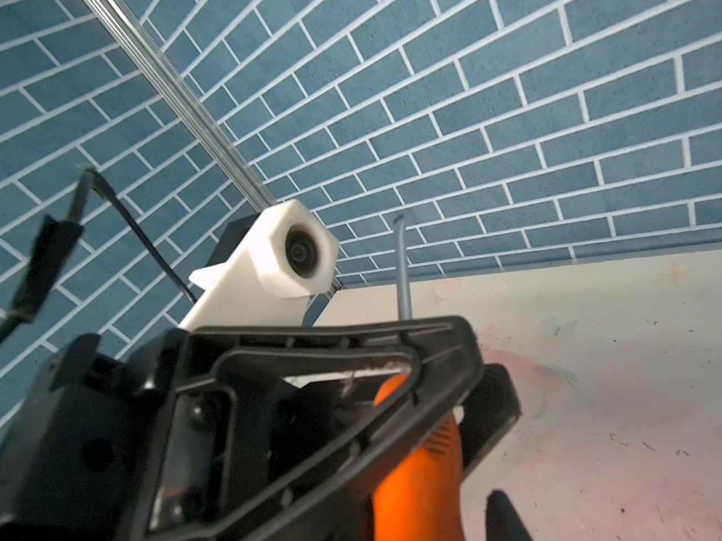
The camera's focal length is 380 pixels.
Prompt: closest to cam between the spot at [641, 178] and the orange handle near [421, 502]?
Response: orange handle near [421, 502]

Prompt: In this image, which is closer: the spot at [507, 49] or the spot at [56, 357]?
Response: spot at [56, 357]

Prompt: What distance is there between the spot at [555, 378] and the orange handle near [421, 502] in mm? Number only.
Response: 395

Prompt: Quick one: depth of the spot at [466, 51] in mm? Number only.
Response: 447

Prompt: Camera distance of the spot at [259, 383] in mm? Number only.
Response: 112

